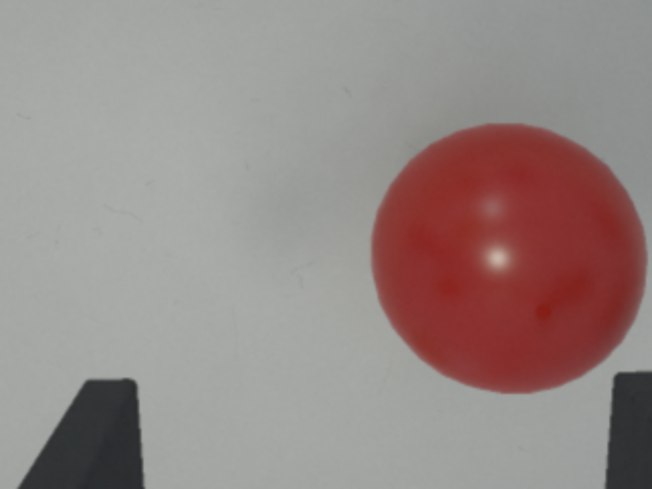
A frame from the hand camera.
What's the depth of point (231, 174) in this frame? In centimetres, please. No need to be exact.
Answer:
Depth: 21 cm.
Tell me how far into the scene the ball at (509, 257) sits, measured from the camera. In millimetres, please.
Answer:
147 mm or so.
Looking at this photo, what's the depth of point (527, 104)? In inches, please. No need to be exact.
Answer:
It's roughly 8 in from the lens.
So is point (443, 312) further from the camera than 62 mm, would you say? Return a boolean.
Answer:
True
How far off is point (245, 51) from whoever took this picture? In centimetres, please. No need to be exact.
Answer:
Looks like 19 cm.
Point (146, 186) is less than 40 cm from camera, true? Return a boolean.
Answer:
True
